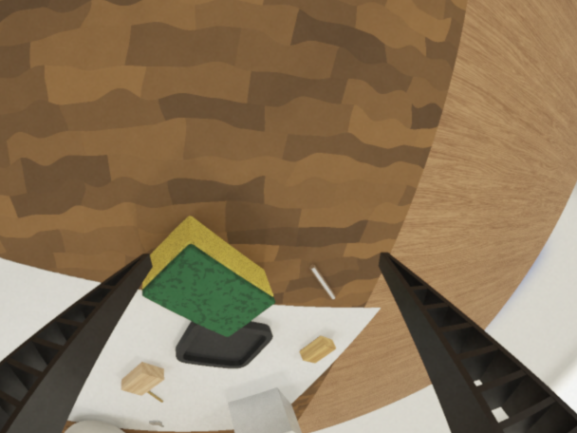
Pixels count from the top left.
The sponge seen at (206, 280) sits 0.180 m from the camera.
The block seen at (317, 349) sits 0.327 m from the camera.
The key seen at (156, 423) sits 0.374 m from the camera.
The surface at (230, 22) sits 0.135 m from the camera.
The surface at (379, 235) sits 0.269 m from the camera.
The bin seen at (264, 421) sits 0.353 m from the camera.
